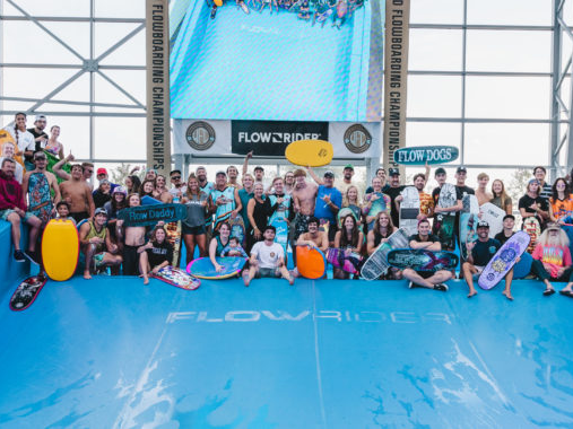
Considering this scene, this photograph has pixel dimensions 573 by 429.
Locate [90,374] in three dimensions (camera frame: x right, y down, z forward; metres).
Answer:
(-1.62, 1.33, 4.12)

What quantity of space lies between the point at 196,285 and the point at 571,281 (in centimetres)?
409

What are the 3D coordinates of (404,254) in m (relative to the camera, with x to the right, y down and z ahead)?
(1.26, 0.43, 5.27)

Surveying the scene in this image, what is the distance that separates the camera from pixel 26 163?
6540mm

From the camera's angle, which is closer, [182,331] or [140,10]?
[182,331]

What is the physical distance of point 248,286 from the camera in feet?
17.8

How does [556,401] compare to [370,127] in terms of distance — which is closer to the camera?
[556,401]

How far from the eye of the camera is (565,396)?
12.9 feet

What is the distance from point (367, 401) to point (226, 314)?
1710 millimetres

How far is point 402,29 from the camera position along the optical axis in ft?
32.5

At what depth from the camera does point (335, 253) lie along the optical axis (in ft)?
18.5

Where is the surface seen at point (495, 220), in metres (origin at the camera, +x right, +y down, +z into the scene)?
(2.49, 0.07, 5.86)

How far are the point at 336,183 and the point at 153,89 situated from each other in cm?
479

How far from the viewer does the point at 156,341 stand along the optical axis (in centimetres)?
454

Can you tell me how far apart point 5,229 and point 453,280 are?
15.9ft

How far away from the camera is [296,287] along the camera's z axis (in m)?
5.44

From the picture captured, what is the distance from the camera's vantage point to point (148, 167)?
31.8 ft

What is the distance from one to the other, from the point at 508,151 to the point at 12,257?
10.0m

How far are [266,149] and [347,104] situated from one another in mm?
1870

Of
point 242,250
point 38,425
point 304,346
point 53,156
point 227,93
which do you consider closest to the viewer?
point 38,425

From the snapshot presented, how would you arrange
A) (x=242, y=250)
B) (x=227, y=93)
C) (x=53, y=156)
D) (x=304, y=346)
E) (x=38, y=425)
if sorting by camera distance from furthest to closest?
(x=227, y=93)
(x=53, y=156)
(x=242, y=250)
(x=304, y=346)
(x=38, y=425)

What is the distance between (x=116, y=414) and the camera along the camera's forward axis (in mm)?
3686

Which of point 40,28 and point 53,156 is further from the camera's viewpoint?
point 40,28
